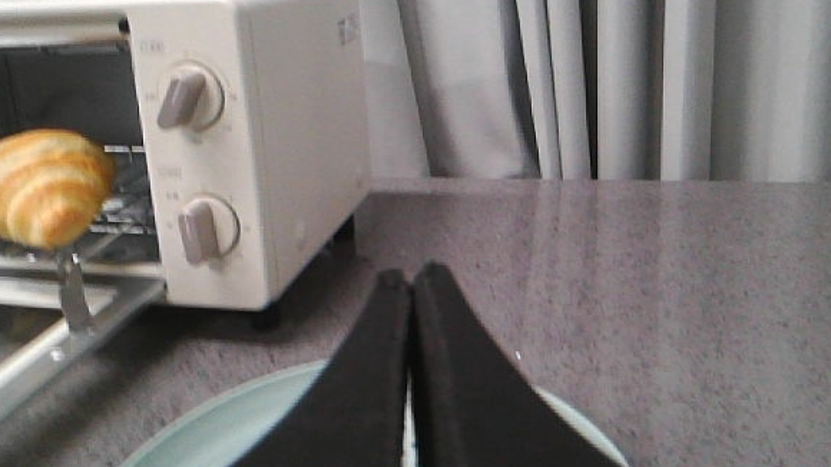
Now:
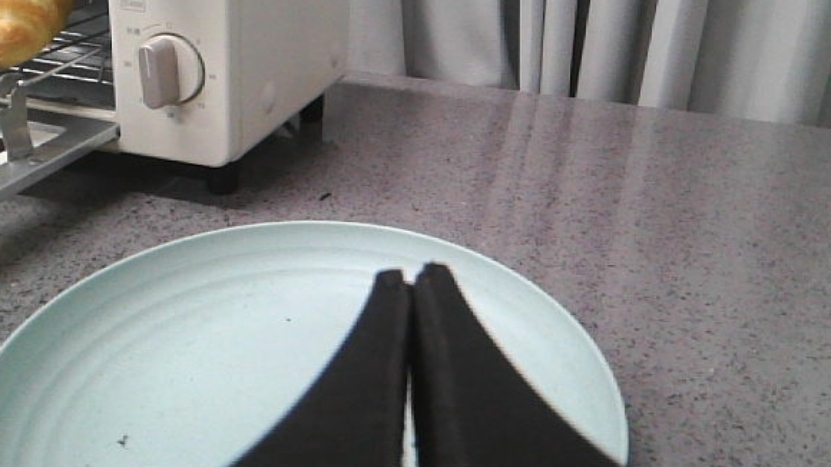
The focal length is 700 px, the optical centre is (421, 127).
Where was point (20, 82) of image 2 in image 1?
[75, 259]
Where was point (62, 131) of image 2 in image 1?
[114, 293]
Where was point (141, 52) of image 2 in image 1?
[181, 217]
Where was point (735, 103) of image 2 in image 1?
[757, 166]
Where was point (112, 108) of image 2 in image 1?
[158, 262]
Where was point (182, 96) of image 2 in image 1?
[221, 250]
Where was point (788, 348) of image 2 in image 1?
[824, 437]
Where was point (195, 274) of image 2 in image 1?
[247, 427]
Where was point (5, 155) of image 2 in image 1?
[66, 327]
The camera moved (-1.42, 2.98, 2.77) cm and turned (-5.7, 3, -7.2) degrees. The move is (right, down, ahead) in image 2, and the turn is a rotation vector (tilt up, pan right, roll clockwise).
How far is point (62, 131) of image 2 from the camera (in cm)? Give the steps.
Match in image 1: (114, 293)
Lens distortion: small
With the camera's turn undone = (114, 293) rotated by (5.7, -3, 7.2) degrees = (60, 182)
Parallax in y = 182 - 131 = 51 px
Pixels from centre = 182 - 127 = 55 px
Depth = (focal length * move down - pixels from centre * move ahead) / parallax = (700 * 2.98 - 55 * 2.77) / 51 = (2086 - 152.35) / 51 = 1933.65 / 51 = 37.9 cm
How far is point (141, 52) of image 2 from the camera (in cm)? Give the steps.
Match in image 1: (181, 217)
Lens distortion: small
With the camera's turn undone = (181, 217) rotated by (5.7, -3, 7.2) degrees = (136, 115)
Parallax in y = 115 - 52 = 63 px
Pixels from centre = 115 - 127 = -12 px
Depth = (focal length * move down - pixels from centre * move ahead) / parallax = (700 * 2.98 - (-12) * 2.77) / 63 = (2086 - (-33.24)) / 63 = 2119.24 / 63 = 33.6 cm
